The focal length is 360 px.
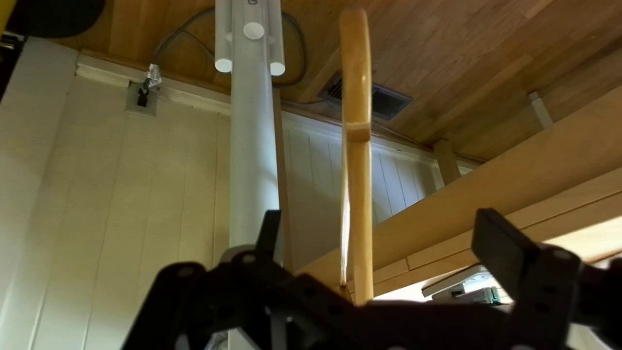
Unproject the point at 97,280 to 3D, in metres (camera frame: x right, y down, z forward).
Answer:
(-0.446, 0.213, 0.737)

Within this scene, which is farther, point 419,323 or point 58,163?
point 58,163

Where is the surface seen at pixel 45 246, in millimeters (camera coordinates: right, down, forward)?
(-537, 138, 716)

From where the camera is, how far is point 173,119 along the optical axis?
100.5cm

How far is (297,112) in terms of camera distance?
1238 mm

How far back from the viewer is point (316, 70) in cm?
109.4

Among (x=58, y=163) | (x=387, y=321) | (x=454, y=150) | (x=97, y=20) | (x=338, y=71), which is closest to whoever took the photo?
(x=387, y=321)

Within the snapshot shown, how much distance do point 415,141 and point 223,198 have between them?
2.941 feet

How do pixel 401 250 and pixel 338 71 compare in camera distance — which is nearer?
pixel 401 250

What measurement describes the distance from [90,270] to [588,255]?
85.1 centimetres

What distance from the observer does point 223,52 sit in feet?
1.17

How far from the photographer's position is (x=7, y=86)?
800 mm

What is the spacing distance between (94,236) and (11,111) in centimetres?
33.1

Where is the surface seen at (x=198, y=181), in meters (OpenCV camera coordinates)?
(-0.310, 0.011, 0.957)

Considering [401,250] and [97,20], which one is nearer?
[401,250]

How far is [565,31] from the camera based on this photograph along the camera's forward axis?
1.07m

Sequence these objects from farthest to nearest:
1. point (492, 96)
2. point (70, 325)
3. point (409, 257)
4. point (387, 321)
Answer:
point (492, 96) > point (70, 325) > point (409, 257) > point (387, 321)

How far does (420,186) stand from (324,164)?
0.47m

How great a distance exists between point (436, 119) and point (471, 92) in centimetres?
16.5

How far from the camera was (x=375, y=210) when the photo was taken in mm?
1261

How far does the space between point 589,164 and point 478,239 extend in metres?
0.23

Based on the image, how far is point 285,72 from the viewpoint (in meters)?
1.09

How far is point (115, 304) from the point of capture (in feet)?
2.41
